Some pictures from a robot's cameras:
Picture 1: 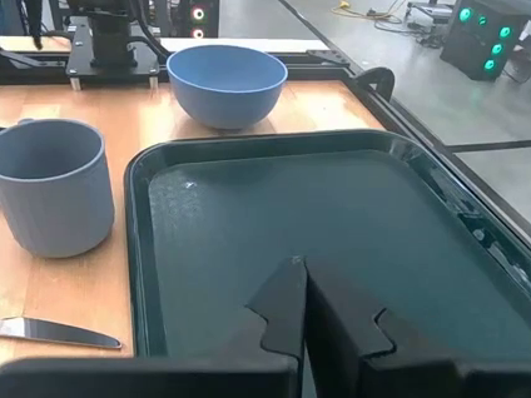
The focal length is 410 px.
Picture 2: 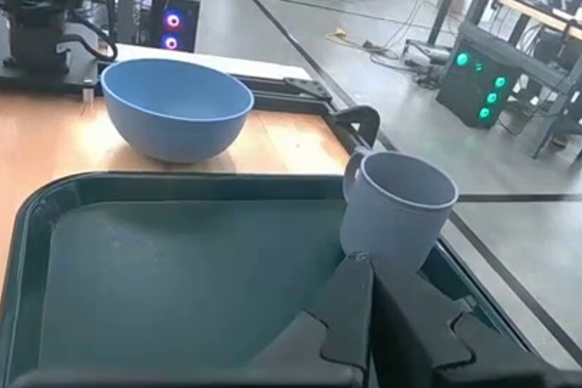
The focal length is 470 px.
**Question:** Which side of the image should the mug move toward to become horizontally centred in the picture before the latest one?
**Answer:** Right

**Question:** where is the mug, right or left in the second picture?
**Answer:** Right

